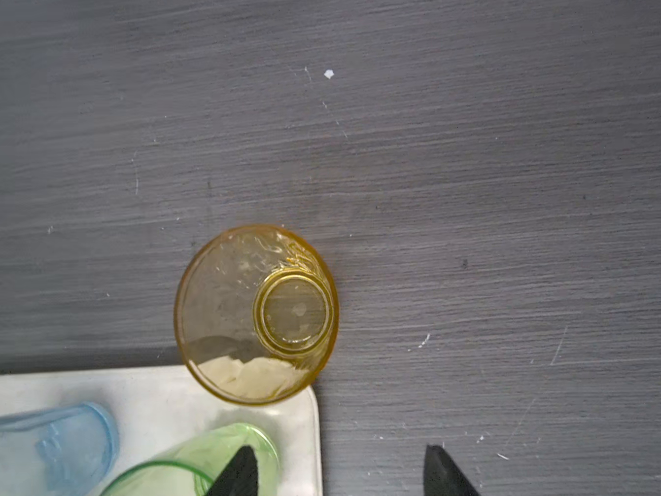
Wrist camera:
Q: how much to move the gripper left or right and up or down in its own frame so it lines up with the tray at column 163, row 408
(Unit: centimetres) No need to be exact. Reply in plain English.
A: To line the gripper up with the tray at column 163, row 408 in its own frame, it should move 14cm to the left and 11cm down.
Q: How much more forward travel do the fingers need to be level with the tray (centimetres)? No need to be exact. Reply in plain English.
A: The approach depth from the fingertips to the tray is about 12cm.
